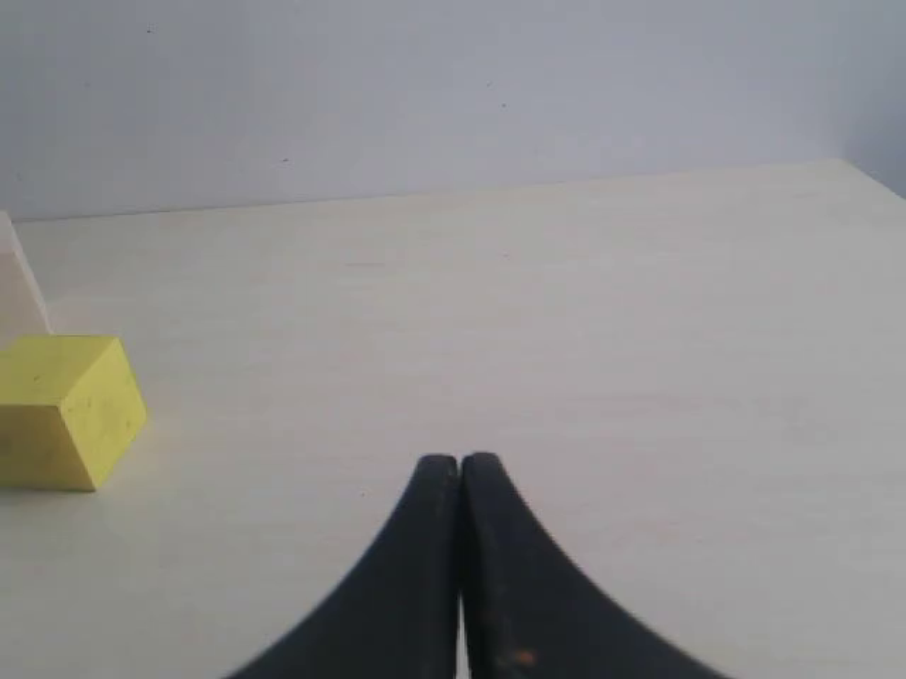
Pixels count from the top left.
**Relative to the gripper, how far over to the left or right is the yellow cube at column 64, row 409 in cm? Return JSON. Use signs: + is left.**
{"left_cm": 19.2}

**From the tips of the fingers, how far forward along the approach axis is the yellow cube at column 64, row 409 in cm? Return JSON.**
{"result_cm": 21.3}

